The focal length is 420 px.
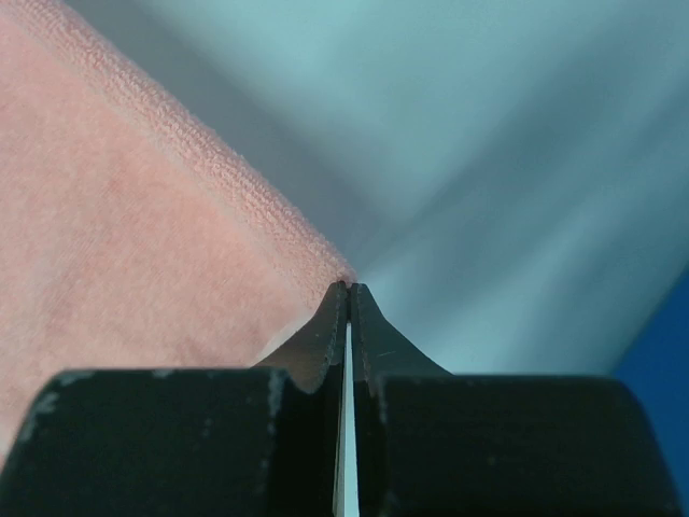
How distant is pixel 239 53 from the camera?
0.195 meters

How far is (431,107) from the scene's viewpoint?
189mm

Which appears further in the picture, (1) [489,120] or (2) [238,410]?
(1) [489,120]

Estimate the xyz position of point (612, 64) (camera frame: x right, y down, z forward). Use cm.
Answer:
(11.2, -9.1, 17.8)

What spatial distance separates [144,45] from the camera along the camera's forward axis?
197 millimetres

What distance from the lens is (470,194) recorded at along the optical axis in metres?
0.193

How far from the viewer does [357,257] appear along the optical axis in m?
0.205

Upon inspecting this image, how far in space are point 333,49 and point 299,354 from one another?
15.9 cm

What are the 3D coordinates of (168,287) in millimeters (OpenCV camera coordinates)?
(-102, 9, 218)

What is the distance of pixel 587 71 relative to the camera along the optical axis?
17.9 cm

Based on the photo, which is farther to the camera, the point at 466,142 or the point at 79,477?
the point at 466,142

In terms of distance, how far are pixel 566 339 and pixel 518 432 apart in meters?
0.191

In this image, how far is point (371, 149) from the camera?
0.196 meters

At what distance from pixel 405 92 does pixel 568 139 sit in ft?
0.254

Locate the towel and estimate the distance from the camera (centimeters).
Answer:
(130, 238), 21.4 centimeters

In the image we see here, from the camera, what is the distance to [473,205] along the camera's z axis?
19.4 centimetres
